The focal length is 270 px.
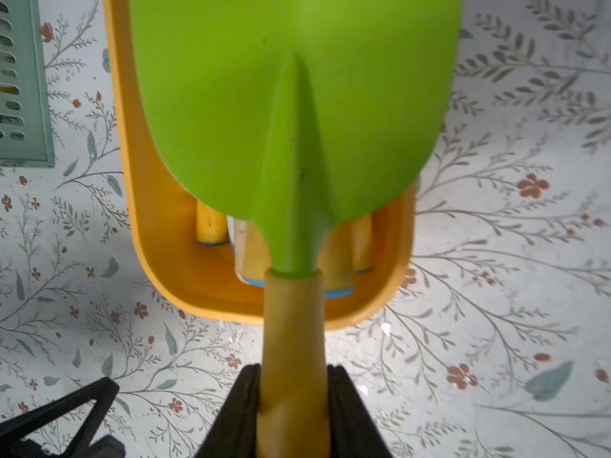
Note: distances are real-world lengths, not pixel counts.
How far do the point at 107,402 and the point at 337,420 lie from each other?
22.7cm

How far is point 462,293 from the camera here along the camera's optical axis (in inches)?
7.55

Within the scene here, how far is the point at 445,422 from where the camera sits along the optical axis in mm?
209

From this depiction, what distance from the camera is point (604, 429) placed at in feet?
0.604

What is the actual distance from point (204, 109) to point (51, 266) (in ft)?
1.111

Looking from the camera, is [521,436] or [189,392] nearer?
[521,436]

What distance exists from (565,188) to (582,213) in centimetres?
1.7

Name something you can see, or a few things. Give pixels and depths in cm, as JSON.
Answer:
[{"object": "shovel", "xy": [294, 93], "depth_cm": 7.2}, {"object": "storage box", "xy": [197, 281], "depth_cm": 18.5}]

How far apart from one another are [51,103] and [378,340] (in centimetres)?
36.1

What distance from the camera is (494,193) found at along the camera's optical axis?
17.8 centimetres

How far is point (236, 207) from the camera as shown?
83mm

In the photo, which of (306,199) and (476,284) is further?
(476,284)

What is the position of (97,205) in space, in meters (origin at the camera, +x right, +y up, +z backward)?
(-0.205, 0.021, -0.260)

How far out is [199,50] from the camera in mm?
68

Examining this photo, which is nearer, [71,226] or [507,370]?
[507,370]

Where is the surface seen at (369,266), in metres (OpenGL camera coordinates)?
(0.037, -0.020, -0.159)

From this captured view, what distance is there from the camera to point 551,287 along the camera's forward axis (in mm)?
179

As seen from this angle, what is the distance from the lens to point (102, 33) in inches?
8.97
